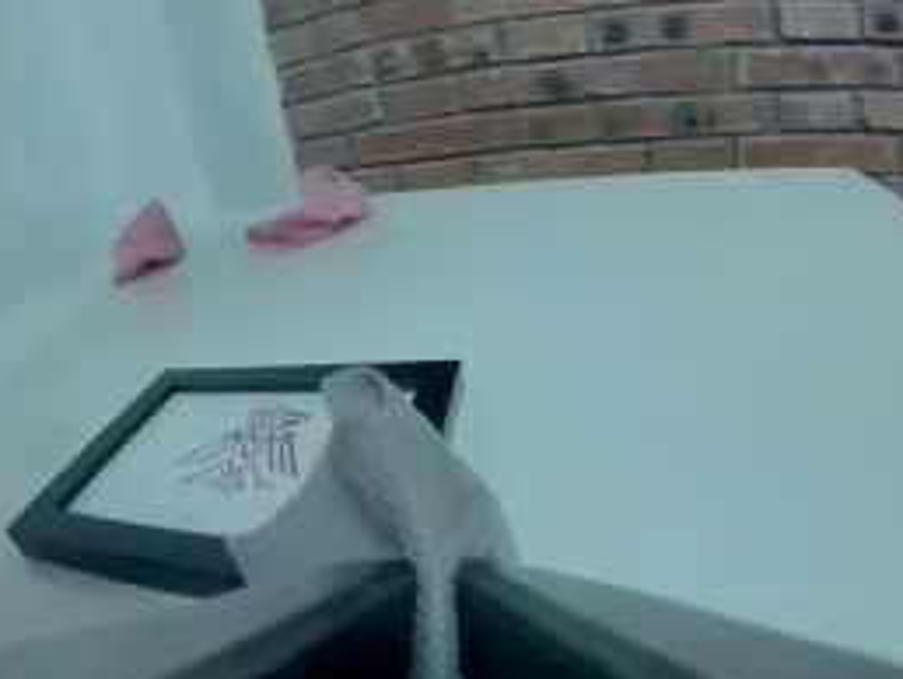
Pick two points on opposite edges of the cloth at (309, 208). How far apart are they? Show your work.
Actual span ≈ 12.1 cm
Edge pixels: (248, 239), (358, 184)
Apparent span = √((358 - 248)² + (239 - 184)²) = 123 px
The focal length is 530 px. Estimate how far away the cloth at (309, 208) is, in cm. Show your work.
Distance from the camera = focal length × actual span / apparent span = 530 × 12.1 / 123 = 52.1 cm
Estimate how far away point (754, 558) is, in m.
0.118
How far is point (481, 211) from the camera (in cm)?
45.3
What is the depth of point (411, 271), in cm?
34.7
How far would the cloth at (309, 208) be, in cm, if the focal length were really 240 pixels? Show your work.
Distance from the camera = focal length × actual span / apparent span = 240 × 12.1 / 123 = 23.6 cm
